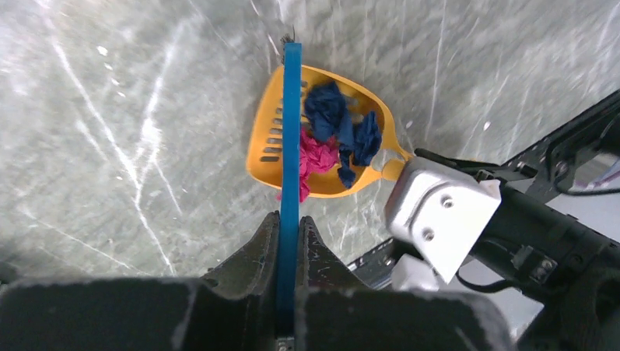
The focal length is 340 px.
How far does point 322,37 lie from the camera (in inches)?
10.33

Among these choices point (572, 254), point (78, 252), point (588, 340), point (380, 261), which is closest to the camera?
point (588, 340)

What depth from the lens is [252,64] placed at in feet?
0.833

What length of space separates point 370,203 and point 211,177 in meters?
0.177

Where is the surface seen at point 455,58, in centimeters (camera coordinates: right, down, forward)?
(13.7, -10.9, 31.7)

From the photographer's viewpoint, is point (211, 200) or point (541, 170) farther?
point (541, 170)

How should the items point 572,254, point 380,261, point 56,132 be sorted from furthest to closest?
point 380,261 > point 56,132 > point 572,254

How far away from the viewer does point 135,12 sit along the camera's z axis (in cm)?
21.2

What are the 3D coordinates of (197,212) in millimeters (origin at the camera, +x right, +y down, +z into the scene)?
(-101, 34, 300)

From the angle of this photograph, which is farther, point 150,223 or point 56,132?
point 150,223

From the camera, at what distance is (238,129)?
0.904 ft

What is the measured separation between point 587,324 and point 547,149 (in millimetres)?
354

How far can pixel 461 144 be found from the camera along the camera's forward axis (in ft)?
1.234

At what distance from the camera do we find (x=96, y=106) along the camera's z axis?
0.230 metres

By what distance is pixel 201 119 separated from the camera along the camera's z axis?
0.260 meters

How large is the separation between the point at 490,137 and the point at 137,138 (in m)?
0.365

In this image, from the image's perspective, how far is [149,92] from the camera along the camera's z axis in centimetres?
23.8

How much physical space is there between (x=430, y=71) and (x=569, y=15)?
0.165 metres

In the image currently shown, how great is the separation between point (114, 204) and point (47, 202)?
45 millimetres

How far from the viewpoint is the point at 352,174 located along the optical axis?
0.978 ft

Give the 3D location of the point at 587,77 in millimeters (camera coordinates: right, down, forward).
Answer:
(326, -115, 396)

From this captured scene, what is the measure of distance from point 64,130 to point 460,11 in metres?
0.328

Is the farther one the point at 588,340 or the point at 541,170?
the point at 541,170
